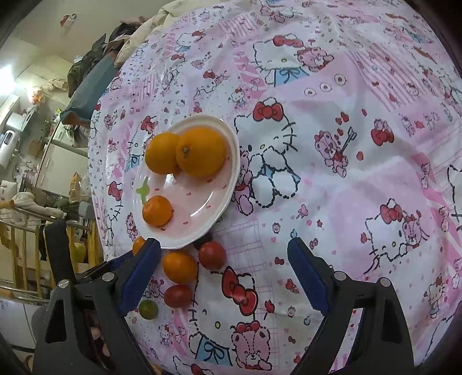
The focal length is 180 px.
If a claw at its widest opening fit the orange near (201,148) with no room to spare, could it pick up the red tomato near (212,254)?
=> Yes.
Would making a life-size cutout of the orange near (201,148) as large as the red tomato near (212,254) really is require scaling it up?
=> No.
